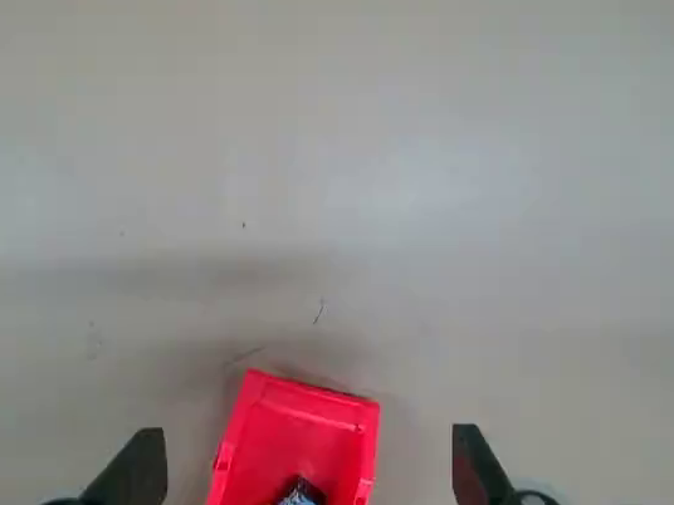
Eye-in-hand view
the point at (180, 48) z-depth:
0.416 metres
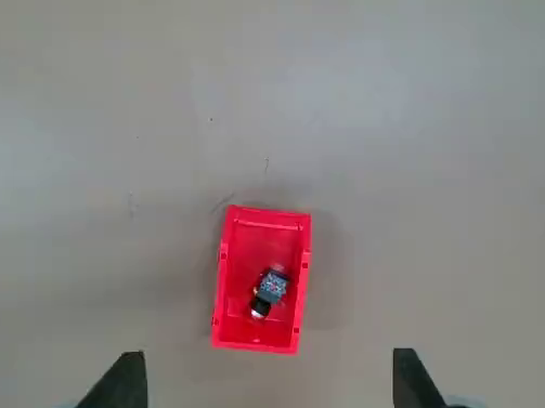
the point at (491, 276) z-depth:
0.598 metres
